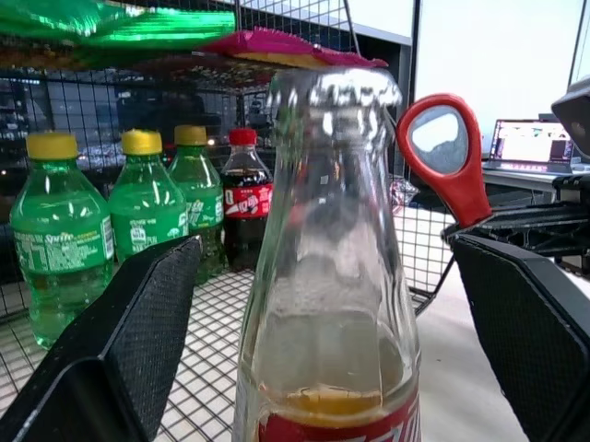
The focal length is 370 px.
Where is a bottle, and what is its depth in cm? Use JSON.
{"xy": [60, 221], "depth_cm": 25.0}
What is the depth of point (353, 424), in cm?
8.6
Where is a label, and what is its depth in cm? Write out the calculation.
Pixel: (242, 202)
Opposite edges: (247, 186), (250, 218)
Size in pixels = sqrt((250 - 247)^2 + (218 - 186)^2) = 32 px
Actual size ≈ 3.4 cm
Depth = focal length * actual size / size in pixels = 370 * 3.4 / 32 = 39.3 cm
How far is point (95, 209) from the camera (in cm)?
27.2
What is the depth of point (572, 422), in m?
0.060
